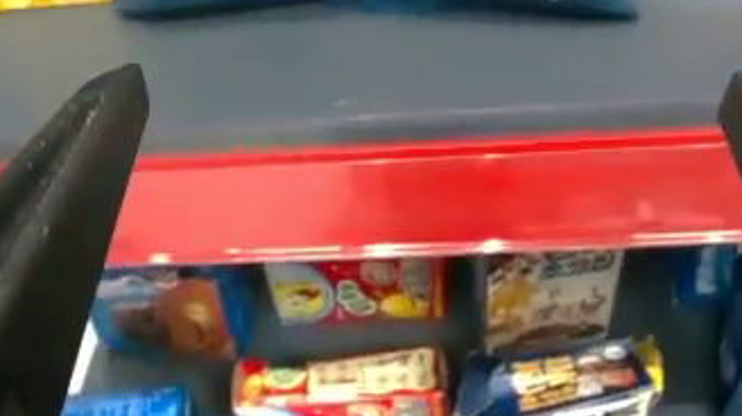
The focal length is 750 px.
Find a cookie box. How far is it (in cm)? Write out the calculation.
Pixel: (363, 401)
Opposite edges: (236, 407), (444, 396)
Apparent size = sqrt((444 - 236)^2 + (407 - 396)^2) = 208 px
True size ≈ 13.5 cm
Distance = focal length * true size / apparent size = 750 * 13.5 / 208 = 48.7 cm
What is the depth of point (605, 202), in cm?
24.3
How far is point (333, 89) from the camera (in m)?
0.248
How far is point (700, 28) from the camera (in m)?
0.258
